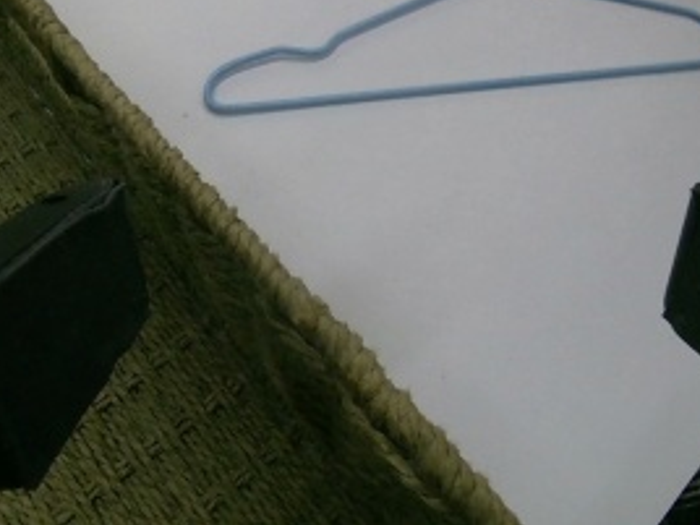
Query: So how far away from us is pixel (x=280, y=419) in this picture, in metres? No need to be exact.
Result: 0.21 m.
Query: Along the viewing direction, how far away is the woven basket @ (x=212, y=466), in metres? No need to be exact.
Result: 0.20 m.
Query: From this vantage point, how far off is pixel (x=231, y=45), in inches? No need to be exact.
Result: 12 in.
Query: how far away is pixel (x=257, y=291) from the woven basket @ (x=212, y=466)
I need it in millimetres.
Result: 111 mm.
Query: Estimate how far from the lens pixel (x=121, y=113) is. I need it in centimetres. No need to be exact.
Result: 13 cm.
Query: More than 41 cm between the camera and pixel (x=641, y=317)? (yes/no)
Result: No.
